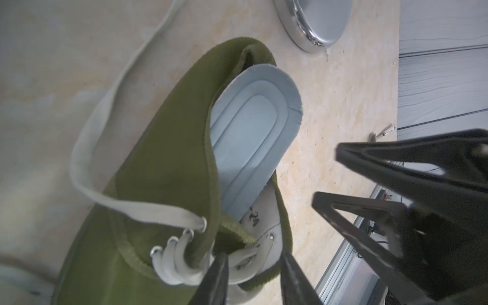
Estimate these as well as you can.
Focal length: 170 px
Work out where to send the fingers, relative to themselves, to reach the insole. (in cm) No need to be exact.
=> 1 cm to the right, 6 cm up, 6 cm forward
